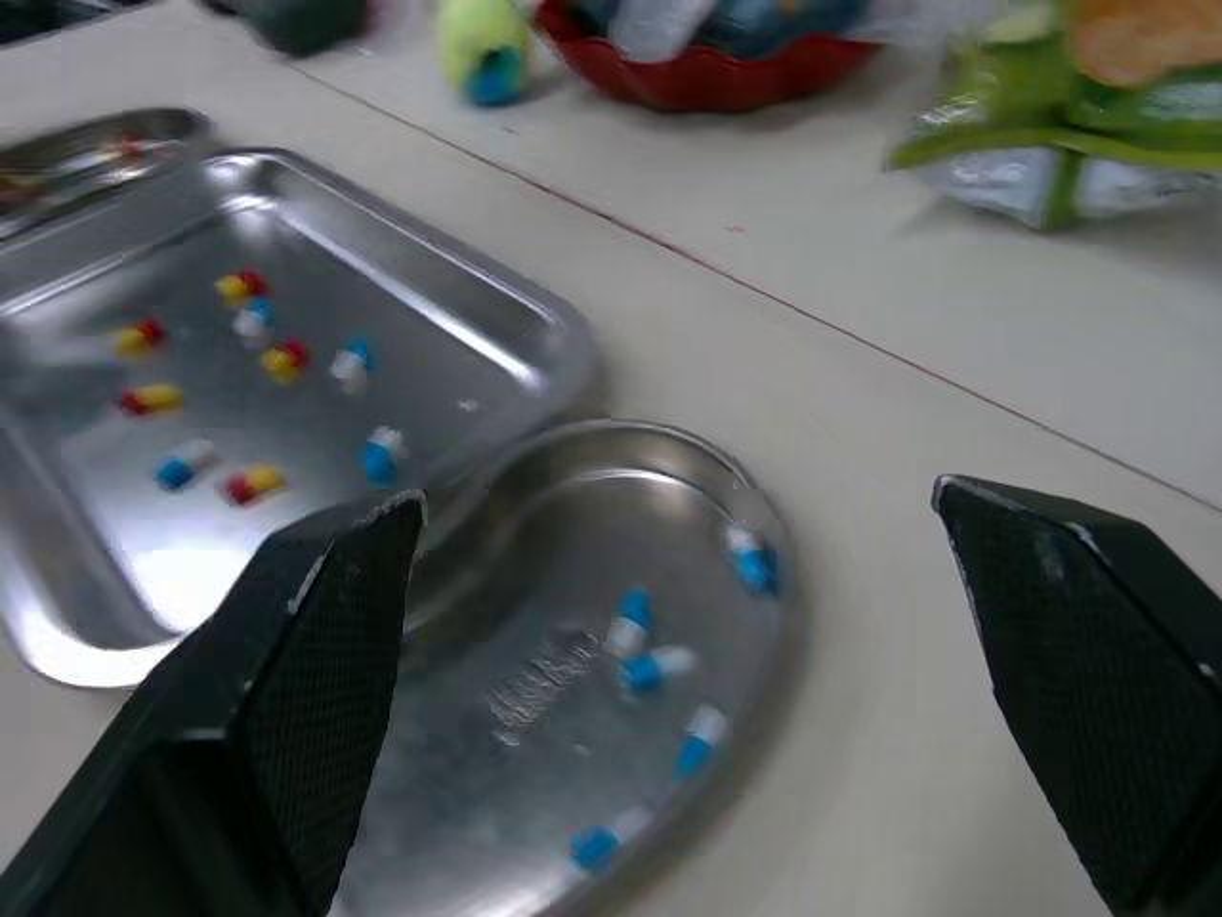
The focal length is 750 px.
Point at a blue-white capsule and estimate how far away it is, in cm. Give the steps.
Pixel: (631, 629)
Edge pixels: (618, 657), (645, 593)
Apparent span = √((645 - 618)² + (657 - 593)²) = 69 px
Physical span ≈ 2.0 cm
Depth = focal length × physical span / apparent span = 750 × 2.0 / 69 = 21.7 cm
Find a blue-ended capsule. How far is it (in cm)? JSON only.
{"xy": [596, 845], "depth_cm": 17.6}
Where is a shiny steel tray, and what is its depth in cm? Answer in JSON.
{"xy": [117, 564], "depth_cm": 25.0}
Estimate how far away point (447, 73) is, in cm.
45.3
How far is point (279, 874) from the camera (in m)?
0.06
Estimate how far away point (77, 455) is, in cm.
28.9
